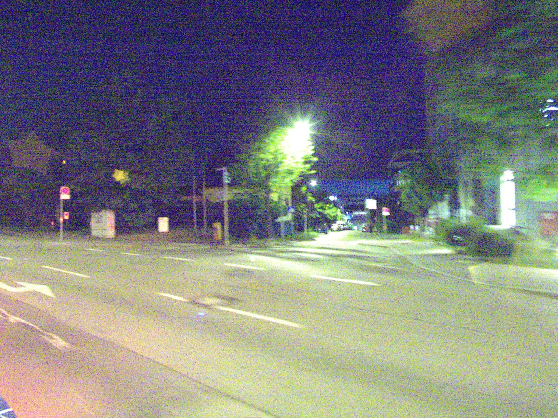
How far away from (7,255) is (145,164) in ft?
34.9

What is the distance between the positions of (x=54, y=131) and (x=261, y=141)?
20.9m

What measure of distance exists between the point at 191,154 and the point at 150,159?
9.39ft

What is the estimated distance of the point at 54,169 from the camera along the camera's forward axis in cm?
2877

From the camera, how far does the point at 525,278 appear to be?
7.47 metres

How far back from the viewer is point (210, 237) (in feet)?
83.8

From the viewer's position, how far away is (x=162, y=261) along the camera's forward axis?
1001cm

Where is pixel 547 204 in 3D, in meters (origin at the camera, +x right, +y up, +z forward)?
(13.37, 0.22, 18.54)

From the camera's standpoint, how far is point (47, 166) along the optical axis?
28.4 metres

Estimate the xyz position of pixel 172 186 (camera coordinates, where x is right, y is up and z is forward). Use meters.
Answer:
(-8.02, 1.67, 25.55)

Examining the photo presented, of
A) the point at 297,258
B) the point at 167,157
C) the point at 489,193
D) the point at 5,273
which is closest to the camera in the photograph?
the point at 5,273

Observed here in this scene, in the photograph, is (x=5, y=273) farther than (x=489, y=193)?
No

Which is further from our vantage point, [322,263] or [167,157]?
[167,157]

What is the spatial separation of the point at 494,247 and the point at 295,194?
3715 cm

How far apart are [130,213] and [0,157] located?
965 inches

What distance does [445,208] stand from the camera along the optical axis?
3945 cm

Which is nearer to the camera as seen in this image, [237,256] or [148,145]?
[237,256]

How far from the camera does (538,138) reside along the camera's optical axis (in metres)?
9.01

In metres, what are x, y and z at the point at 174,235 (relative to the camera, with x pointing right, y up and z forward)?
(-6.80, -1.70, 22.20)

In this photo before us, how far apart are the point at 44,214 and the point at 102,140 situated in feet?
56.9

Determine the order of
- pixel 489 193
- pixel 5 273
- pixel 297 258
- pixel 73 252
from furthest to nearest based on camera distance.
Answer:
1. pixel 489 193
2. pixel 73 252
3. pixel 297 258
4. pixel 5 273

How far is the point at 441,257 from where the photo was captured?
11.7m

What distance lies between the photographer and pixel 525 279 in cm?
740
